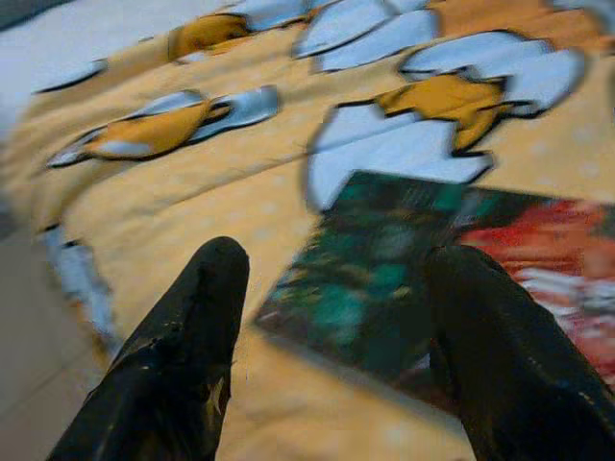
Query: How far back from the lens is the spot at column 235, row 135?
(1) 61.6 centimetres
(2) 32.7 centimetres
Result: (2) 32.7 centimetres
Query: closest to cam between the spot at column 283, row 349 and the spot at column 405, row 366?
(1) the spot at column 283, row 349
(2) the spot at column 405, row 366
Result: (2) the spot at column 405, row 366
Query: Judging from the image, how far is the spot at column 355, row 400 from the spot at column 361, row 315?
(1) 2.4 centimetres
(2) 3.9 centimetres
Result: (2) 3.9 centimetres
